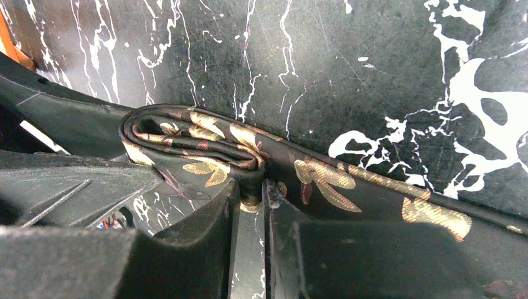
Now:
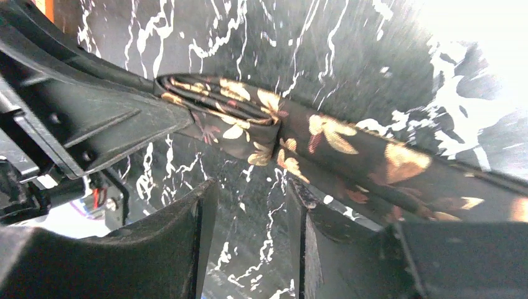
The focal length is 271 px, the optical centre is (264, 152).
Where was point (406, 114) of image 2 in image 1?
[402, 122]
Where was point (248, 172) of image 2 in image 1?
hidden
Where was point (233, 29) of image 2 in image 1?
[172, 29]
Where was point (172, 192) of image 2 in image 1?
[165, 215]
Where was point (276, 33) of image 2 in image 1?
[218, 27]
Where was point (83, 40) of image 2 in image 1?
[49, 64]
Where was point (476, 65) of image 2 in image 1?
[510, 35]
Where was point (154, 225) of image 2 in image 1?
on the gripper
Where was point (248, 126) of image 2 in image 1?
moved
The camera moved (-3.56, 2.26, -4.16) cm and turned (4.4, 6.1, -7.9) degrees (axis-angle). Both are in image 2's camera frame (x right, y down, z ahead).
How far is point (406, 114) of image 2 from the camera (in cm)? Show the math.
Same point in image 1: (402, 122)
Lens distortion: small
With the camera's turn undone = (402, 122) rotated by (-4.4, -6.1, 7.9) degrees = (368, 160)
Shift in y = 160 - 114 = 46 px
Pixels from centre = 160 - 152 = 8 px
Depth = (focal length * move down - pixels from centre * move ahead) / shift = (271 * 2.26 - 8 * (-4.16)) / 46 = (612.46 - (-33.28)) / 46 = 645.74 / 46 = 14.0 cm
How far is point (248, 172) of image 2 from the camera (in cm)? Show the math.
Same point in image 1: hidden, so can't triangulate
Depth by eye ≈ 22.1 cm
